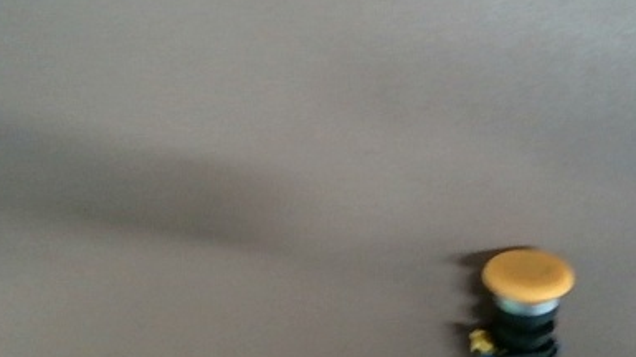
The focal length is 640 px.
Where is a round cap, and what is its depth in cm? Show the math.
Position in the image: (529, 276)
Endpoints: (483, 276), (574, 276)
Size in pixels = 574 - 483 = 91 px
Physical size ~ 4.0 cm
Depth = focal length * physical size / size in pixels = 640 * 4.0 / 91 = 28.1 cm
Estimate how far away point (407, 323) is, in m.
0.309
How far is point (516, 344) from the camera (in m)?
0.293
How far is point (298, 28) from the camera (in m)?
0.250
